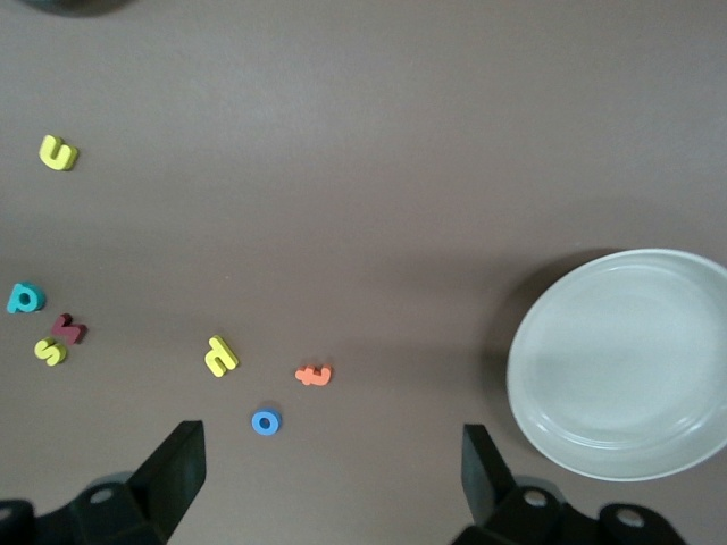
The approach depth from the fingertips to the beige plate at (636,375) is about 7.7 inches.
Seen from the wrist camera, the beige plate at (636,375) is offset from the fingertips by 9.4 inches to the right.
